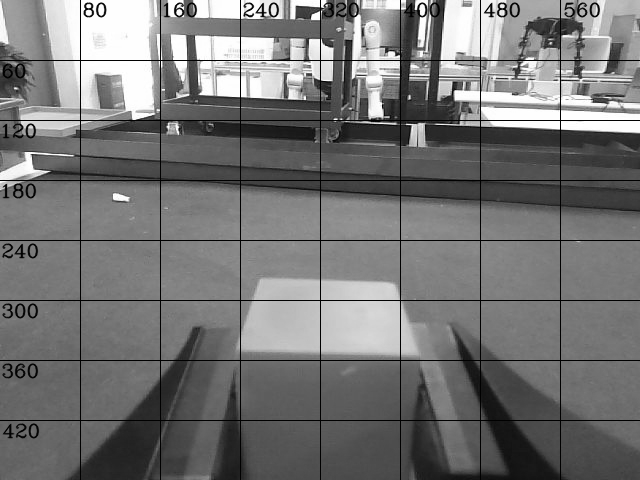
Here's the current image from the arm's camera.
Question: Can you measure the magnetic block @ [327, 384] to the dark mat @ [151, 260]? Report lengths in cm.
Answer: about 64.9 cm

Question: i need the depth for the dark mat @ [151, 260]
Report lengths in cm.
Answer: about 69.4 cm

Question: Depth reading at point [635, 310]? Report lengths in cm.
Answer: about 58.3 cm

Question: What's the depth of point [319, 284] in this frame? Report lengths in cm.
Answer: about 11.3 cm

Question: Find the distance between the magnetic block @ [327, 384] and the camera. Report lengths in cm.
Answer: about 9.1 cm

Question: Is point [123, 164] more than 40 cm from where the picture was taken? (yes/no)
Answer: yes

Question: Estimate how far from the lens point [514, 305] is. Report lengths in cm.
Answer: about 59.5 cm

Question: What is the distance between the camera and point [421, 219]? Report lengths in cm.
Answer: about 85.7 cm

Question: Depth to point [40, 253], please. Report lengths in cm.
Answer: about 71.0 cm

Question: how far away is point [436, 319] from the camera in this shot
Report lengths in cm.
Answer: about 56.4 cm

